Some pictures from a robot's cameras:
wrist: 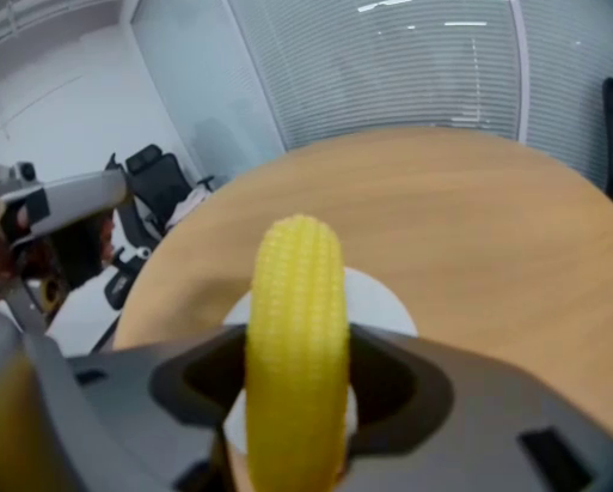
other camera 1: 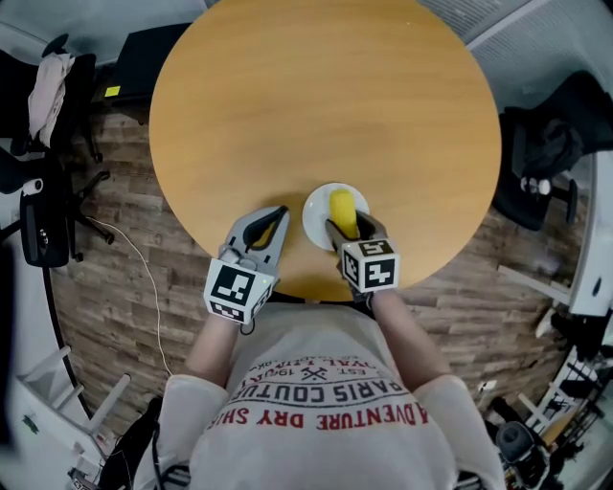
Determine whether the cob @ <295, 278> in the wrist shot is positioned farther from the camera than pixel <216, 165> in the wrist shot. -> Nope.
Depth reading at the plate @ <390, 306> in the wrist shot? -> Around 10.2 cm.
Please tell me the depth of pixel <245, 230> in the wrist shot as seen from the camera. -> Around 26.9 cm.
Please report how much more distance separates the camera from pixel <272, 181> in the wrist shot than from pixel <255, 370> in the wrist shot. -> Around 35.5 cm.
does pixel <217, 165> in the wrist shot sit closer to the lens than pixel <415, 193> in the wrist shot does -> Nope.
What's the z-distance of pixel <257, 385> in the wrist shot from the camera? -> Around 7.2 cm.
